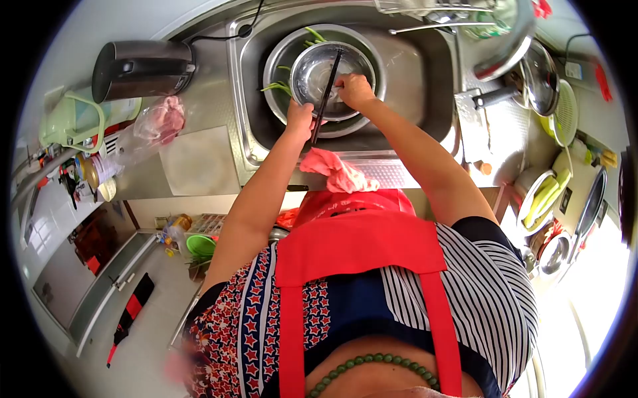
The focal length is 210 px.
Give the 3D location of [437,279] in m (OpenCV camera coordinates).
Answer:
(0.115, 0.082, 0.173)

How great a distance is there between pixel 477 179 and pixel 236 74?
27.34 inches

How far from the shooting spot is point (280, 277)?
22.1cm

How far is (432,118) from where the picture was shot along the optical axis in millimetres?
532

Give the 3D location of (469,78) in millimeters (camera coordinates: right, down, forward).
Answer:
(348, -289, 333)

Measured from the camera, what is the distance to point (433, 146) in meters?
0.299

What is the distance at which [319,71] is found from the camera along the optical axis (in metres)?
0.463

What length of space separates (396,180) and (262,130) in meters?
0.376

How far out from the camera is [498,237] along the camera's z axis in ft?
0.574

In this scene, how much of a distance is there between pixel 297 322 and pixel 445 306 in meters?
0.140

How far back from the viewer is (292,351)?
0.457 feet

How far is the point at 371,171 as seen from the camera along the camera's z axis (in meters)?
0.482

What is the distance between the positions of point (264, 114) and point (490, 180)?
27.86 inches

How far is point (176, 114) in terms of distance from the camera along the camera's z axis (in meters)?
0.419

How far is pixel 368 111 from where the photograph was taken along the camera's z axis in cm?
37.3

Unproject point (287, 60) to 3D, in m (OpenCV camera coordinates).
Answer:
(-0.102, -0.383, 0.466)
